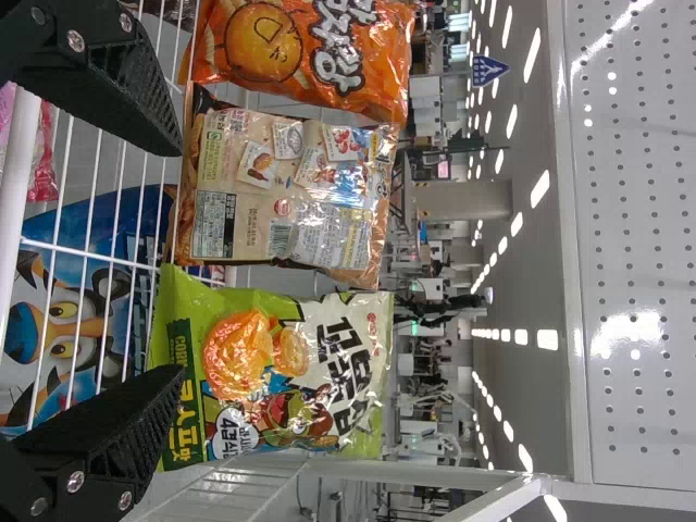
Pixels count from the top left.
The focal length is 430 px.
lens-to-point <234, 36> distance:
0.403 m
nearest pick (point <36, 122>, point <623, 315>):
Point <36, 122>
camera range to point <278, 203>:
0.382 m
